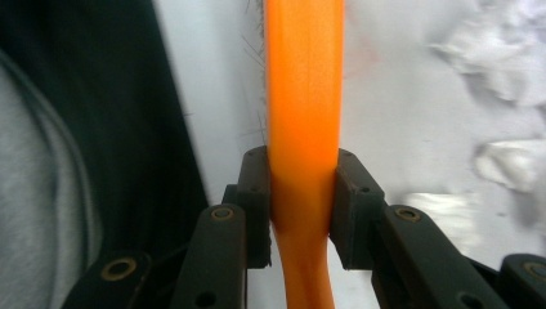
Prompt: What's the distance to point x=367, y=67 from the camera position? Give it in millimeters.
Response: 158 mm

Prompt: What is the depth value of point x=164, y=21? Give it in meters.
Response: 0.167 m

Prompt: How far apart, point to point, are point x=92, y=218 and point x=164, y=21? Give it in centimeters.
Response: 13.3 cm

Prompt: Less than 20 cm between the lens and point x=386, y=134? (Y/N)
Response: Y

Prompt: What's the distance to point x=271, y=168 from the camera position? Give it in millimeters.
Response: 92 mm

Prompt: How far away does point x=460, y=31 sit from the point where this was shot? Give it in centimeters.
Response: 15.4 cm

